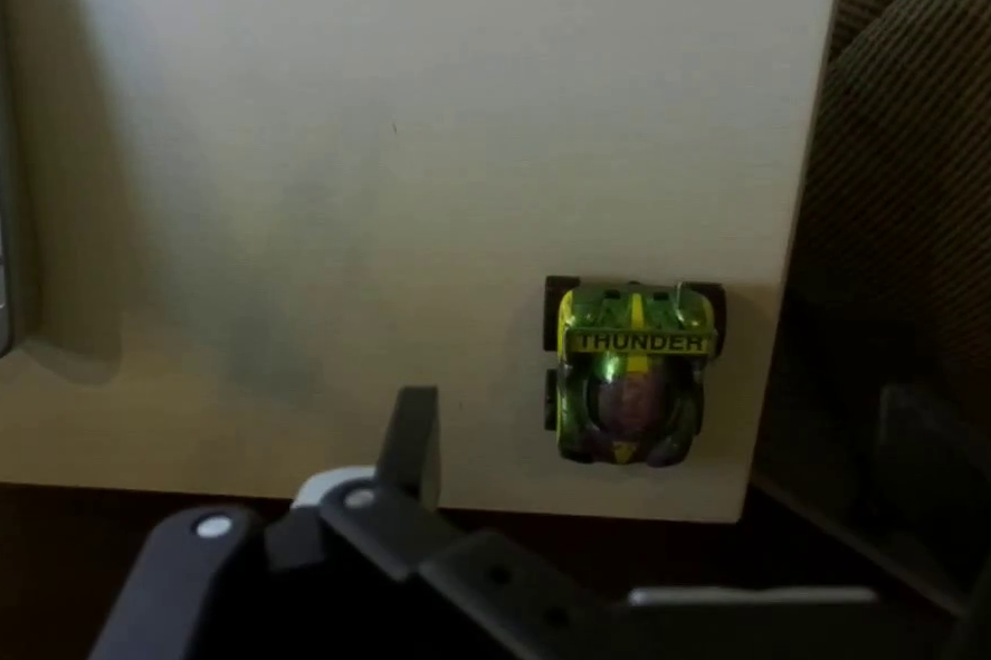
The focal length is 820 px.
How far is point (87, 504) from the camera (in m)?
0.401
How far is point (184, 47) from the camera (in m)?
0.287
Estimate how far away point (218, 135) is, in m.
0.300
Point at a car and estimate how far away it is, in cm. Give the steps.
Pixel: (635, 335)
Edge pixels: (552, 368), (703, 375)
Apparent size = sqrt((703 - 552)^2 + (375 - 368)^2) = 151 px
Real size ≈ 5.4 cm
Distance = focal length * real size / apparent size = 820 * 5.4 / 151 = 29.3 cm
